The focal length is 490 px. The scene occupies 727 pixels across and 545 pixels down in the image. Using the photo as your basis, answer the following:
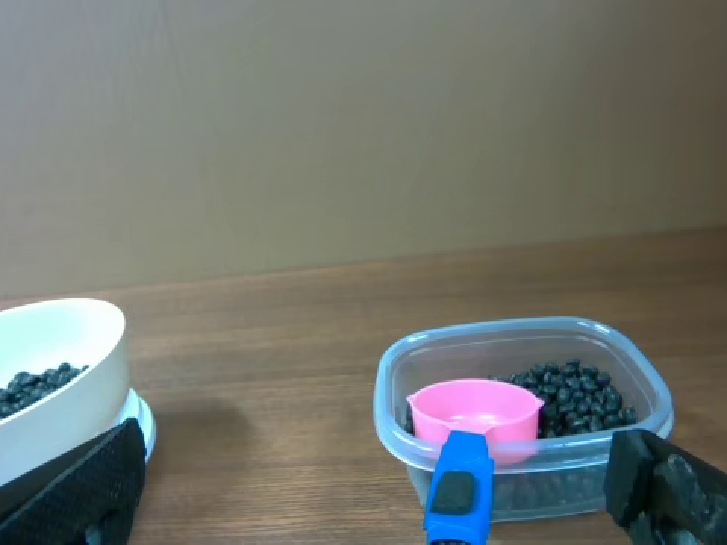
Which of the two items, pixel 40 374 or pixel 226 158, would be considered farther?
pixel 226 158

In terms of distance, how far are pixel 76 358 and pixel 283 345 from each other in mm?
173

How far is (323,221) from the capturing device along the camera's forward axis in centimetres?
62.0

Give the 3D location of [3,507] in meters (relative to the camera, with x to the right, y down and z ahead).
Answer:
(-0.046, 0.030, 0.064)

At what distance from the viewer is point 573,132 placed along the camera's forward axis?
22.08 inches

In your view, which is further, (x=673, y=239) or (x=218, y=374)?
(x=673, y=239)

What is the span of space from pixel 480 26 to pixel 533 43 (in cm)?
6.1

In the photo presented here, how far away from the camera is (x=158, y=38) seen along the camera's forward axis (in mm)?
537

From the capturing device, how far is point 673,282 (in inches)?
19.41

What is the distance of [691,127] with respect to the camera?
21.77 inches

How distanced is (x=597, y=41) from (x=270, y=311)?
18.27 inches

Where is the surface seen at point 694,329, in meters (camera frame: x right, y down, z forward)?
(0.292, 0.050, 0.418)

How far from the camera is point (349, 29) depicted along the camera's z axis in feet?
1.721

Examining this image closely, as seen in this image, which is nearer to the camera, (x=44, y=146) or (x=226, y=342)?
(x=226, y=342)

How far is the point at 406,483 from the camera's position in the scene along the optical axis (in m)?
0.315

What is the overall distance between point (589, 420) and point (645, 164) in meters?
0.414

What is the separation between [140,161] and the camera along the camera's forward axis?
596 millimetres

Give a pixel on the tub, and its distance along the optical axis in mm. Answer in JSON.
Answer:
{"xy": [549, 451], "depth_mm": 231}
